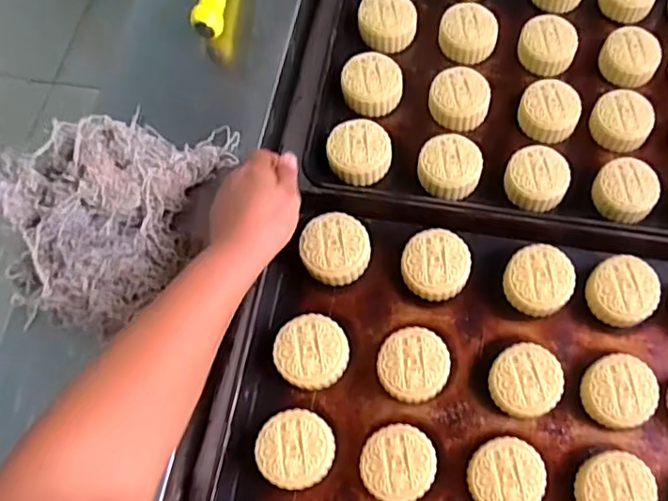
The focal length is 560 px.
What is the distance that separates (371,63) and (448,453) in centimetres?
42.9

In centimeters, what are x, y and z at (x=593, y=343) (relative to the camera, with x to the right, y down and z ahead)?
(25.4, 8.9, 50.3)

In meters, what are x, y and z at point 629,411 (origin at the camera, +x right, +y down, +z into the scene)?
(0.264, 0.142, 0.448)

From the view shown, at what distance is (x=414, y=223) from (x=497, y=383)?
0.179 m

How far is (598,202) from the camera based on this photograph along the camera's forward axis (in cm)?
56.8

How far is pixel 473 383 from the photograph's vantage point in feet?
1.661

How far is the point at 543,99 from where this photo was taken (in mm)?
609

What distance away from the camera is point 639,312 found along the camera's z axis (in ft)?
1.582

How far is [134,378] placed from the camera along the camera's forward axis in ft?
1.181

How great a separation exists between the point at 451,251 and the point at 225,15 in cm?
37.4

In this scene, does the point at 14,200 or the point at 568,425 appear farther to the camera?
the point at 14,200

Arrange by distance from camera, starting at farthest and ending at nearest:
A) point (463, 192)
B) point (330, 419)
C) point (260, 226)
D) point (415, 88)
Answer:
point (415, 88) > point (463, 192) > point (330, 419) > point (260, 226)

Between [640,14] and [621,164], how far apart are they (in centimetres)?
22.9

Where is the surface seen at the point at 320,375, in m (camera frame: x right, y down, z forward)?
(-0.010, 0.114, 0.504)

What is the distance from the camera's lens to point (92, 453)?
32.2cm

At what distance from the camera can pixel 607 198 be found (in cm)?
55.6

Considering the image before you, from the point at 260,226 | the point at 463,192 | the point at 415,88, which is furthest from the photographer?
the point at 415,88

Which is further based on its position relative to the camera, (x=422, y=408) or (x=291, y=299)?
(x=291, y=299)

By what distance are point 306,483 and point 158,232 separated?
0.851 feet

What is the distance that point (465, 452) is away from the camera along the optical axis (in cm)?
47.9

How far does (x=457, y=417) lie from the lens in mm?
495

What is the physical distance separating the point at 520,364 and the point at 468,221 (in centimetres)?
15.4

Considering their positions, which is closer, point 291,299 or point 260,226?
point 260,226
